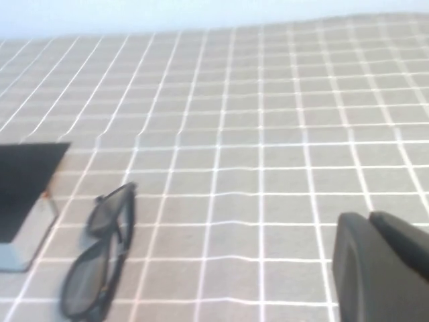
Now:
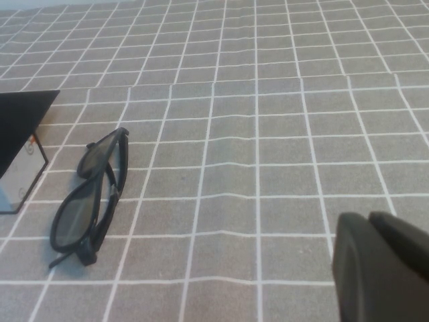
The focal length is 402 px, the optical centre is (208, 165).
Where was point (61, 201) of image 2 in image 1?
[70, 260]
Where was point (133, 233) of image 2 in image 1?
[140, 298]
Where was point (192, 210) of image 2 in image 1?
[197, 273]
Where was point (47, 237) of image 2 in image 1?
[57, 300]
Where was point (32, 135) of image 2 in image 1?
[43, 192]
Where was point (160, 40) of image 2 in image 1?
[167, 81]
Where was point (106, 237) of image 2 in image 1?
[114, 301]
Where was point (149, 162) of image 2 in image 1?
[156, 217]
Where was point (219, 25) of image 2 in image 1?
[225, 66]
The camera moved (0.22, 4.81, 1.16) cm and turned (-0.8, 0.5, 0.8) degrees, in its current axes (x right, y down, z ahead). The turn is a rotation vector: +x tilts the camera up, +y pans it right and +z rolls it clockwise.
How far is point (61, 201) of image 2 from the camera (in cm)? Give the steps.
Match in image 1: (70, 260)
Lens distortion: small
With the camera's turn undone = (70, 260) rotated by (0.8, -0.5, -0.8) degrees = (68, 256)
Disparity in y = 256 - 201 = 55 px
Pixels from centre = 256 - 165 = 91 px
Depth = (focal length · move down - pixels from centre · move ahead) / disparity = (402 · 4.81 - 91 · 1.16) / 55 = (1933.62 - 105.56) / 55 = 1828.06 / 55 = 33.2 cm
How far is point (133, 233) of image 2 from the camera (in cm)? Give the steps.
Match in image 1: (140, 298)
Lens distortion: small
With the camera's turn undone = (140, 298) rotated by (0.8, -0.5, -0.8) degrees = (139, 293)
Disparity in y = 293 - 233 = 60 px
Pixels from centre = 293 - 165 = 128 px
Depth = (focal length · move down - pixels from centre · move ahead) / disparity = (402 · 4.81 - 128 · 1.16) / 60 = (1933.62 - 148.48) / 60 = 1785.14 / 60 = 29.8 cm
